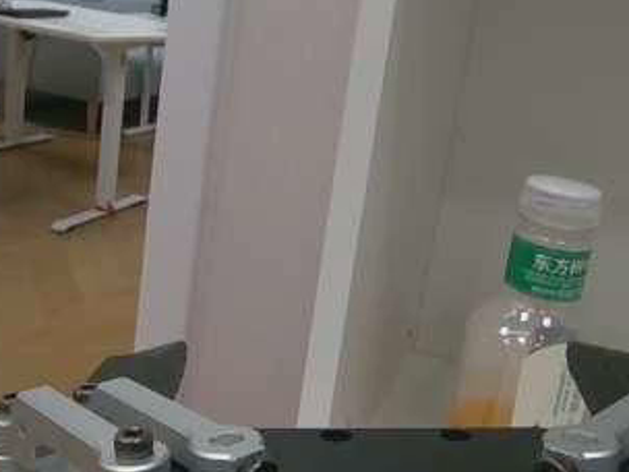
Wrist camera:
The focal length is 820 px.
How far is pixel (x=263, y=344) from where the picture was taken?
Looking through the camera, pixel (x=263, y=344) is about 755mm away.
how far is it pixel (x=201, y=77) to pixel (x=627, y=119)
Going straight from pixel (x=201, y=77) to pixel (x=627, y=119) covers 349mm.
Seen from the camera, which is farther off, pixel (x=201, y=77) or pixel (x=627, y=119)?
Comparing pixel (x=201, y=77) with pixel (x=627, y=119), the object at greater depth is pixel (x=201, y=77).
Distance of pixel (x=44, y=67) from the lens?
The distance between the camera and pixel (x=44, y=67) comes out to 4453mm.
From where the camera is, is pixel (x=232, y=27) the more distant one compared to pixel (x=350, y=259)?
Yes.
